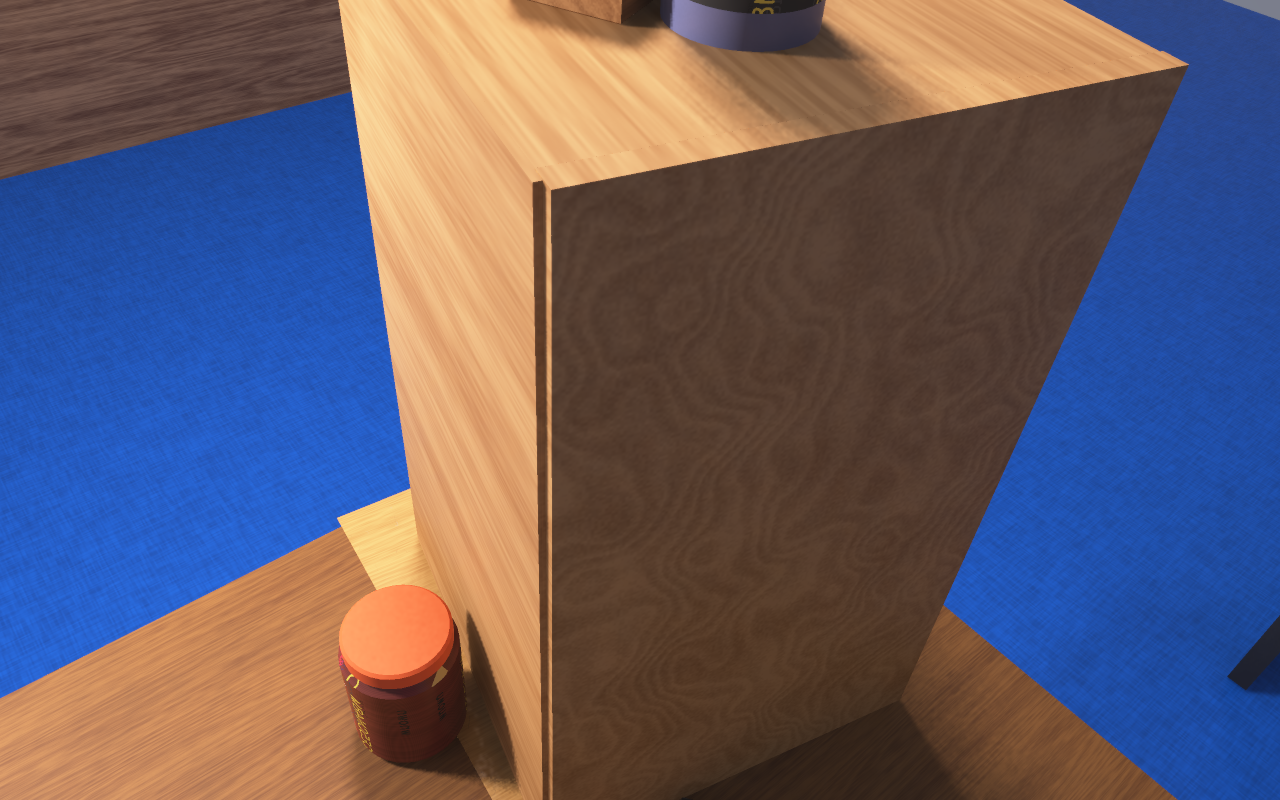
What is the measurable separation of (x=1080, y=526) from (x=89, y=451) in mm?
2044

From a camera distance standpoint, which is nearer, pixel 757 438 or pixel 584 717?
pixel 757 438

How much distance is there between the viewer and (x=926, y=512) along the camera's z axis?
22.04 inches

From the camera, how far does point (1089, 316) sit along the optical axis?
257.6cm

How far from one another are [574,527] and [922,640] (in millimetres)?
362

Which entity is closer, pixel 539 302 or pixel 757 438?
pixel 539 302

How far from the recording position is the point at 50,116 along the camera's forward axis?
8.949ft

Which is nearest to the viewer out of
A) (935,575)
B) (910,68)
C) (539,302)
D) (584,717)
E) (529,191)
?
(529,191)

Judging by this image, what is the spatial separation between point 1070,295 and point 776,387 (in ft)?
0.547

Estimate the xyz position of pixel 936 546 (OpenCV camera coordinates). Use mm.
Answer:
(178, 88, 595)

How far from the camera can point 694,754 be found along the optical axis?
636mm

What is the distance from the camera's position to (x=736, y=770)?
686 mm

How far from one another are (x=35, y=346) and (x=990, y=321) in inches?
93.02

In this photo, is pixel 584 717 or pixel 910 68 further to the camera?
pixel 584 717

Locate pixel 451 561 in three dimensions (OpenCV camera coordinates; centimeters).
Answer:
(-13.0, 11.1, 68.3)

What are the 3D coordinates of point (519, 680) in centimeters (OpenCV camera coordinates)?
(-6.8, 15.9, 56.1)

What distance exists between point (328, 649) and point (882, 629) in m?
0.406

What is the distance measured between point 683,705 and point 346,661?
21.3cm

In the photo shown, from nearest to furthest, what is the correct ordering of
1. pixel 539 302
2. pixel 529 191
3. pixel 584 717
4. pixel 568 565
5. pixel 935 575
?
pixel 529 191, pixel 539 302, pixel 568 565, pixel 584 717, pixel 935 575

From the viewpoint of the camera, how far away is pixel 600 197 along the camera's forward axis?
1.032 feet

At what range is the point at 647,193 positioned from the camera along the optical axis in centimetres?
32.2

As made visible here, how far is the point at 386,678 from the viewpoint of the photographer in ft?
2.000

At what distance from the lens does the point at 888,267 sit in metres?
0.402
